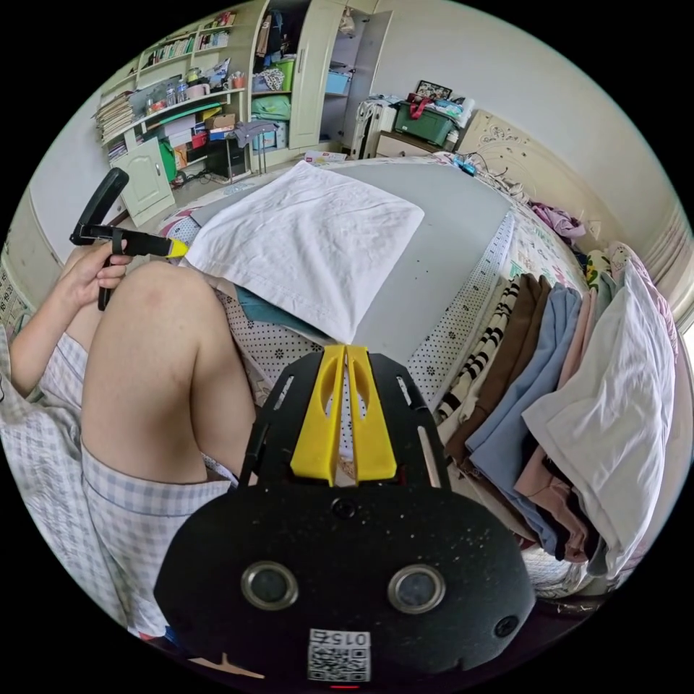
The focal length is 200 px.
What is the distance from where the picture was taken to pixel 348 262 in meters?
0.358

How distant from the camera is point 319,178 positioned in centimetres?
48.4

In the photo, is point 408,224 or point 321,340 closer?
point 321,340

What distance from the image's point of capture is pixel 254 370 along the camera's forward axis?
384mm

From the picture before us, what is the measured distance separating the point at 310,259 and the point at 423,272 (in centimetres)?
25.5

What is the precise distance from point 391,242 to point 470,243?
345 millimetres

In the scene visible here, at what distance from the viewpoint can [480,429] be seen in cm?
26.8

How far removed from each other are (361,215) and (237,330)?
1.298 ft

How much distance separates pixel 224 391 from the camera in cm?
32.9

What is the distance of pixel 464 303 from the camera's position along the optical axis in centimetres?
41.4

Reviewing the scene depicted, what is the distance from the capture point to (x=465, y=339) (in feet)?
1.225

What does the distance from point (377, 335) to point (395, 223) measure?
33.5cm

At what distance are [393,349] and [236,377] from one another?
29.7 cm

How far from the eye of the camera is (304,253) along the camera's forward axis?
34.9 cm

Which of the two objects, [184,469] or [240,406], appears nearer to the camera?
[184,469]

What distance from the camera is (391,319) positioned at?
1.160ft

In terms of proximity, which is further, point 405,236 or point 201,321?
point 405,236

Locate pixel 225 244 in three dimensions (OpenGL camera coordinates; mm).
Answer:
(-249, 228, -347)

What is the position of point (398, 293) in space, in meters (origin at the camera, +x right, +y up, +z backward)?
(0.105, 0.119, -0.381)

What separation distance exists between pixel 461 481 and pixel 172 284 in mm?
577

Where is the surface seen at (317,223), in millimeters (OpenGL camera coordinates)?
(-61, 288, -396)
